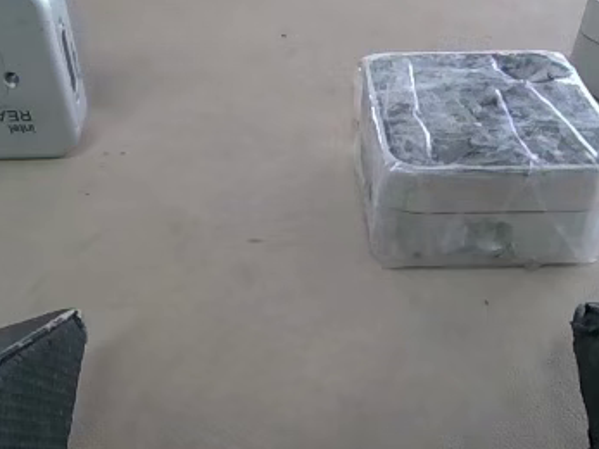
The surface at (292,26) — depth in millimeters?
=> 216
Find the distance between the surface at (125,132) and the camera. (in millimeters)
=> 169
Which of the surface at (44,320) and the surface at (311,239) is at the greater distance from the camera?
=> surface at (311,239)
